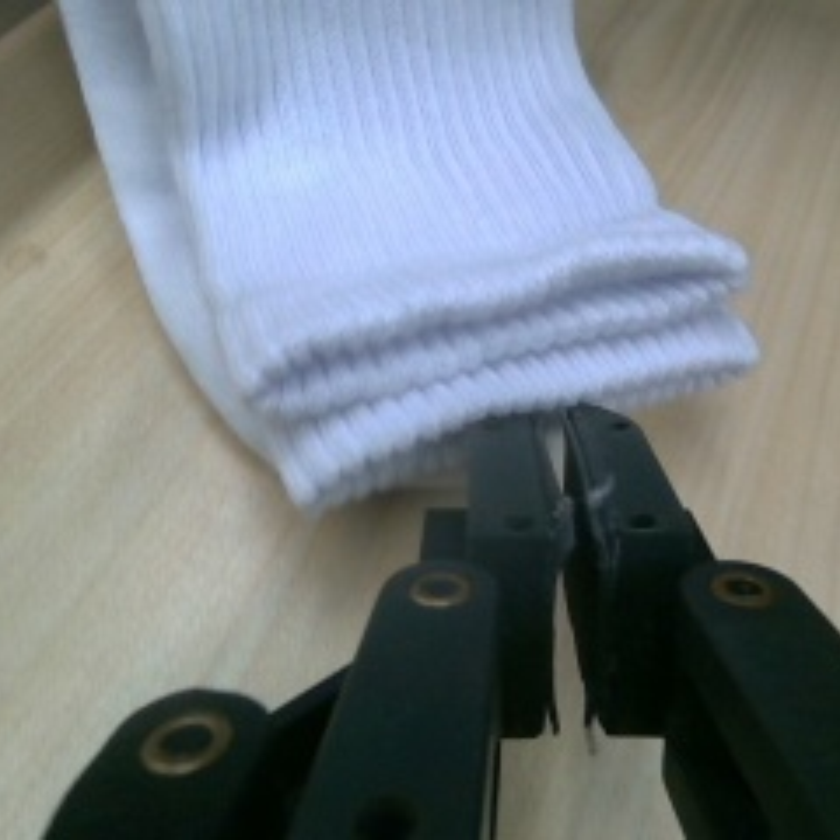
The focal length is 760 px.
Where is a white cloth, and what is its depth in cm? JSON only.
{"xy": [421, 264], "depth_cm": 10.0}
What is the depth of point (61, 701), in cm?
9.8
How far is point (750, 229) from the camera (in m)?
0.166
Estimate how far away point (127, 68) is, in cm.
12.7
